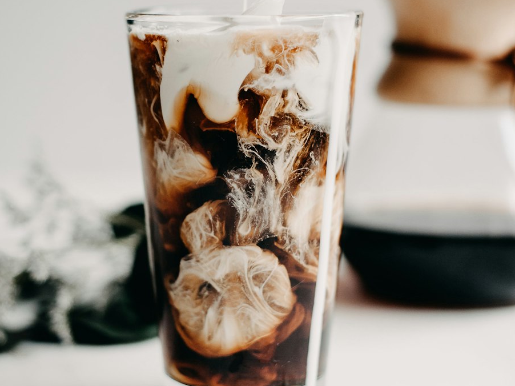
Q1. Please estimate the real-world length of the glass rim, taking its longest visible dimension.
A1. Along its longest axis, the glass rim measures 8.6 cm.

